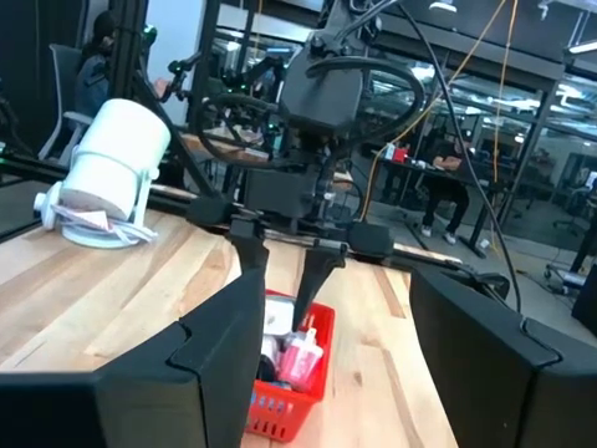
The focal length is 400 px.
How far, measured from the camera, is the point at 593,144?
4124 millimetres

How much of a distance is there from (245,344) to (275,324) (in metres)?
0.268

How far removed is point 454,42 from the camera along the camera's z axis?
3899 millimetres

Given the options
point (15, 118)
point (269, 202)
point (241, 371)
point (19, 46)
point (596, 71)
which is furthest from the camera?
point (596, 71)

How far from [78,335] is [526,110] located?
15.543 feet

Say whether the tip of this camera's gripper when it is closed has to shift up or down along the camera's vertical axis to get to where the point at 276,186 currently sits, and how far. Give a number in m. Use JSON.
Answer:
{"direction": "up", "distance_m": 0.046}

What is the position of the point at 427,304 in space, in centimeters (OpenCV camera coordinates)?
(3.0, 1.9, 9.3)

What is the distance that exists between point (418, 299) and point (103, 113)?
0.577m

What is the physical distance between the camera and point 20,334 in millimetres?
366

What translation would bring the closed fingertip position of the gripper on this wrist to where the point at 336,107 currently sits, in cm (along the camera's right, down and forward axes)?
(1.5, -10.3, 18.8)

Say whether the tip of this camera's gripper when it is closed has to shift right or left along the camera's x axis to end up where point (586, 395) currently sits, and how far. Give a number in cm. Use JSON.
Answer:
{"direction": "right", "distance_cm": 2.1}

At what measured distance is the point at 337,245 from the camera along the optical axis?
1.110 ft

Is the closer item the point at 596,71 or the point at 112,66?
the point at 112,66

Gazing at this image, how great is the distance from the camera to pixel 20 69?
9.471 ft

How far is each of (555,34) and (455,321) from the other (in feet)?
16.071

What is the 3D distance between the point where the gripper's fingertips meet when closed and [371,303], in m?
0.517

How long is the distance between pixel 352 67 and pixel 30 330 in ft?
1.187

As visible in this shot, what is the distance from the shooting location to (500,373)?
0.215 ft

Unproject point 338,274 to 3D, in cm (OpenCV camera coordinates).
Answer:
(6.9, 8.5, 68.6)

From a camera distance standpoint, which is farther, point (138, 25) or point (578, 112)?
point (578, 112)

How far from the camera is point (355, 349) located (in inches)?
18.74

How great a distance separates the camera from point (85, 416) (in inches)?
1.42

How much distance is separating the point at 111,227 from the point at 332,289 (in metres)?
0.326

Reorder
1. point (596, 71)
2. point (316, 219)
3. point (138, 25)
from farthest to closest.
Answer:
point (596, 71) → point (138, 25) → point (316, 219)

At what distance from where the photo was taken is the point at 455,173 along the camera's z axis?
13.170 ft

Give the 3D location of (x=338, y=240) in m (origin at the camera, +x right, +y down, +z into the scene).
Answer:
(0.034, 0.014, 0.340)
